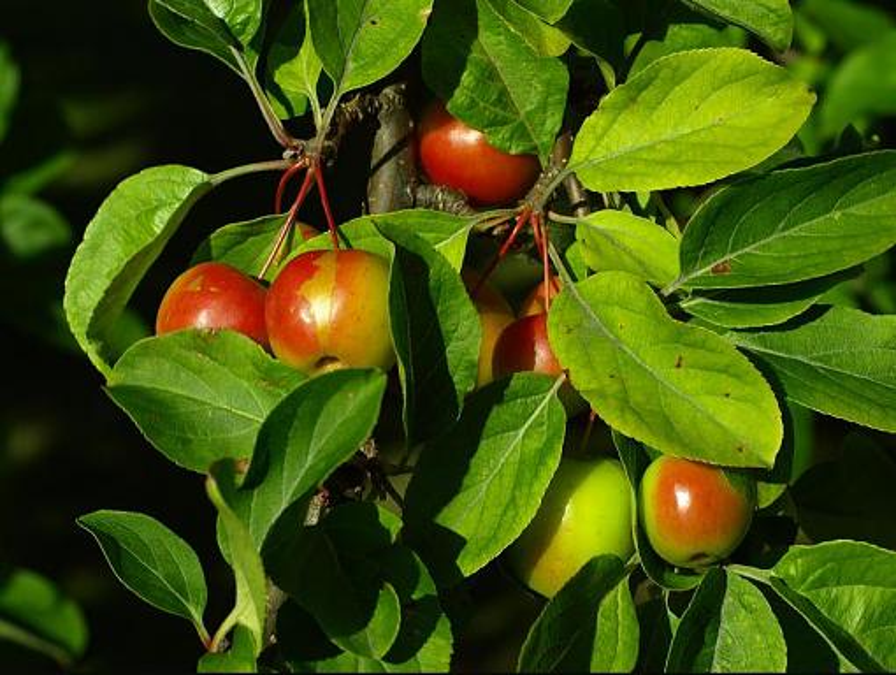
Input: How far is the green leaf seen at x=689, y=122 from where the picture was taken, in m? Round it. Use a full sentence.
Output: The z-distance from the camera to the green leaf seen at x=689, y=122 is 0.49 m.
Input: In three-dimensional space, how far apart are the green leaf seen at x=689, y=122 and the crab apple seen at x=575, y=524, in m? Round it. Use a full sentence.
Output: The crab apple seen at x=575, y=524 lies at a distance from the green leaf seen at x=689, y=122 of about 0.09 m.
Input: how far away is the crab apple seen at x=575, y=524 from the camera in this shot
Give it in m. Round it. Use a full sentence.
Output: The camera's distance to the crab apple seen at x=575, y=524 comes out to 0.49 m.
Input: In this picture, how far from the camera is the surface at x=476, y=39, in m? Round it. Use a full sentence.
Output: The distance from the camera to the surface at x=476, y=39 is 0.51 m.
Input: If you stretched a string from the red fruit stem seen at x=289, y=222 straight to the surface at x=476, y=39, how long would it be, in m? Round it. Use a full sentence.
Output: As the crow flies, the red fruit stem seen at x=289, y=222 to the surface at x=476, y=39 is 0.06 m.
